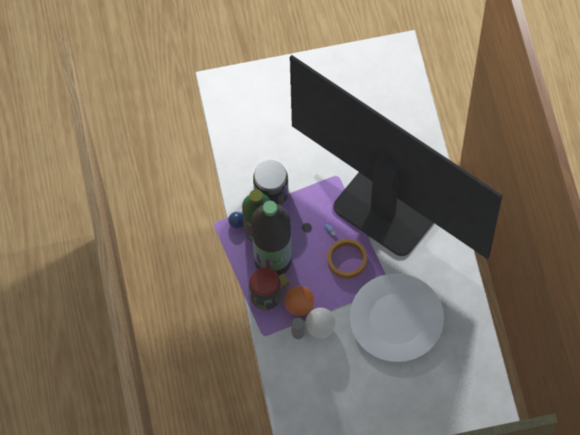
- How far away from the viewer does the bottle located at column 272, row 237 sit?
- 4.29 m
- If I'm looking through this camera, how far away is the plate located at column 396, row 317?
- 4.45 m
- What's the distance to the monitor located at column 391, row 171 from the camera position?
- 4.30 m
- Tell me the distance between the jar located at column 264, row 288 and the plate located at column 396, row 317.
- 0.32 m
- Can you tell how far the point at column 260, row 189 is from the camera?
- 4.50 m
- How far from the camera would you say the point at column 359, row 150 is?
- 4.39 m
